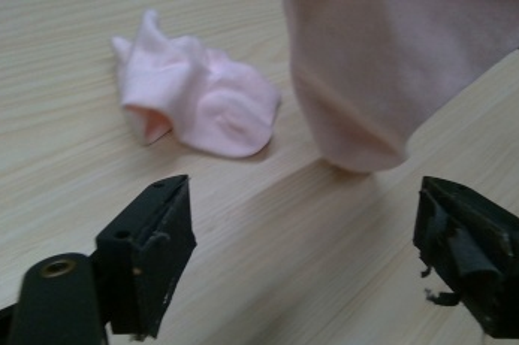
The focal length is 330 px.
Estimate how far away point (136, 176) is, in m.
0.167
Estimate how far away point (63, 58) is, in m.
0.210
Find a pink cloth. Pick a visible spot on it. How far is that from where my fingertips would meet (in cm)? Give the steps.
Where the fingertips would meet: at (302, 200), depth ≈ 11.4 cm
Pink cloth: at (195, 93), depth ≈ 19.0 cm
Forward = object depth - fingertip depth = 19.0 - 11.4 = 7.6 cm
Right of the fingertips ≈ -5.7 cm
Down from the fingertips ≈ -5.8 cm
Distance = sqrt(forward^2 + right^2 + down^2) = sqrt(7.6^2 + (-5.7)^2 + (-5.8)^2) = 11.1 cm
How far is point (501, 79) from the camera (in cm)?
32.5
